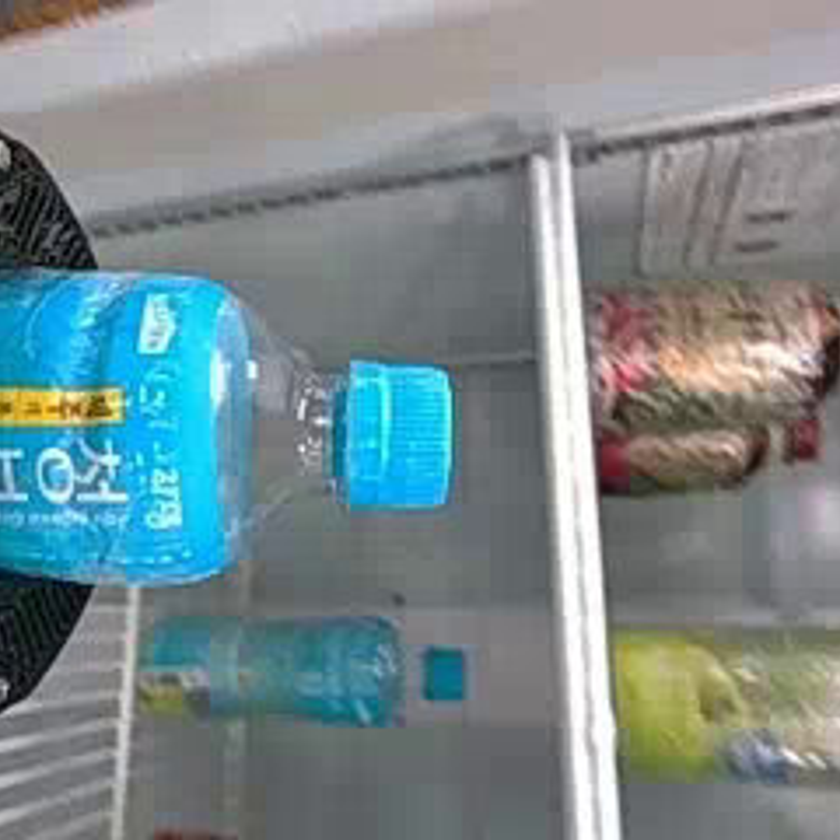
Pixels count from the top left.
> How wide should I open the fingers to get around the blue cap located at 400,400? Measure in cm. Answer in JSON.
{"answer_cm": 2.2}
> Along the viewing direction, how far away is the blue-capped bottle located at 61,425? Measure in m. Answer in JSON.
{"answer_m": 0.135}
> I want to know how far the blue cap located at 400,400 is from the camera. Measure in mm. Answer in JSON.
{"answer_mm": 160}
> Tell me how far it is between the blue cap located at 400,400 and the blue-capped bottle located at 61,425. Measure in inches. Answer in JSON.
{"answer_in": 2.6}
